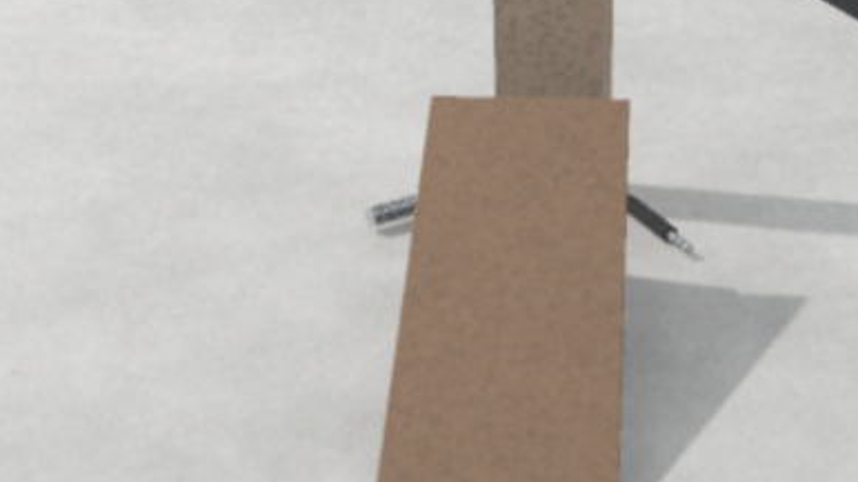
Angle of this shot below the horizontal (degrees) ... 27
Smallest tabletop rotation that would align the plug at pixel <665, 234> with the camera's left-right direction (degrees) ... 68
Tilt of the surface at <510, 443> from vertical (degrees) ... 66
